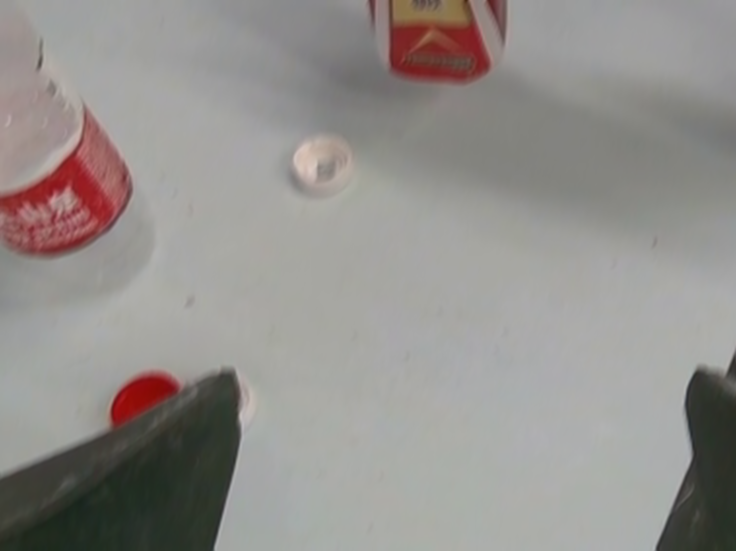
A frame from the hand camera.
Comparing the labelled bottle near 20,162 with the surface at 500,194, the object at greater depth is the surface at 500,194.
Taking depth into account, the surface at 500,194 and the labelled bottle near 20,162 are 8.7 inches apart.
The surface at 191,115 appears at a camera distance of 18.2 inches.
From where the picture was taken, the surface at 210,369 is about 14.6 inches away.
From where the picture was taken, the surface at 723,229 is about 14.5 inches away.
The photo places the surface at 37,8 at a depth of 21.0 inches.
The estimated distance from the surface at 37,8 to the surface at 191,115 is 6.2 inches.
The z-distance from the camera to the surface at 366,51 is 18.5 inches.
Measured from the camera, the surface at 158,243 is 16.4 inches away.
